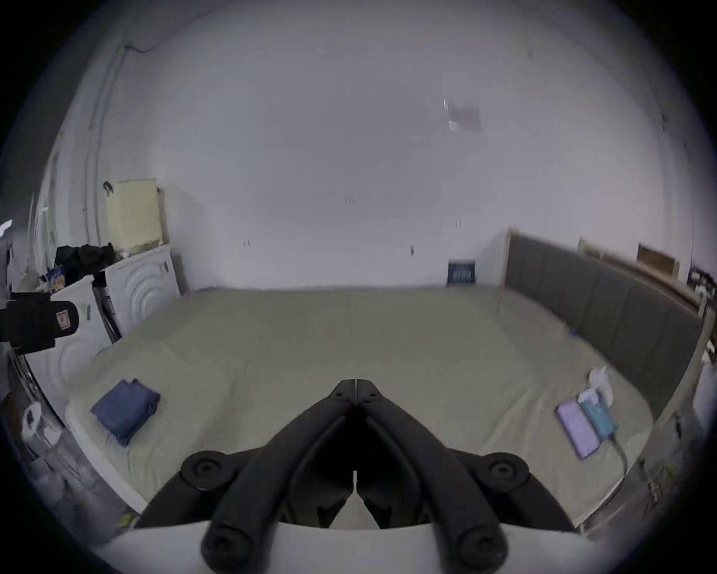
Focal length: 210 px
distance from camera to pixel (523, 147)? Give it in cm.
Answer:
~87.8 cm
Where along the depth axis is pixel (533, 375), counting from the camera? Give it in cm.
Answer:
~43.3 cm
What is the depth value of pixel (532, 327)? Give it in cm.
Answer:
~62.2 cm
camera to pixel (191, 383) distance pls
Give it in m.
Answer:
~0.446 m
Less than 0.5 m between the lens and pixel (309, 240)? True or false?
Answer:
false
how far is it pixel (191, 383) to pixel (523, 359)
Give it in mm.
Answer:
~971 mm
